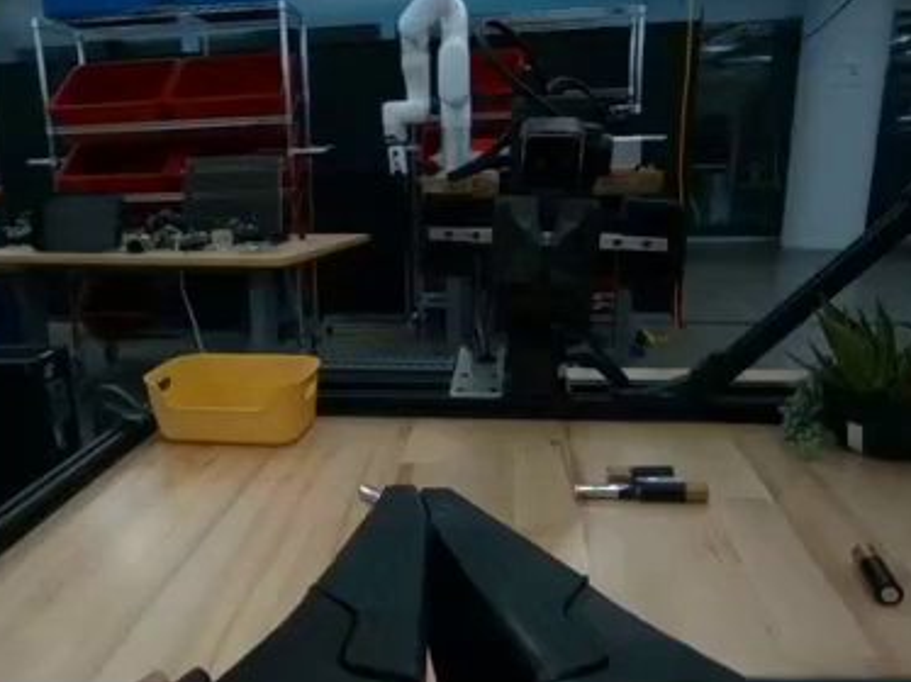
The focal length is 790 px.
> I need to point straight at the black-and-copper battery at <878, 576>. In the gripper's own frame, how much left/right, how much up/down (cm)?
28cm right, 20cm down
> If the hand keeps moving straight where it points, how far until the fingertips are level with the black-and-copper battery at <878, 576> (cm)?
28cm
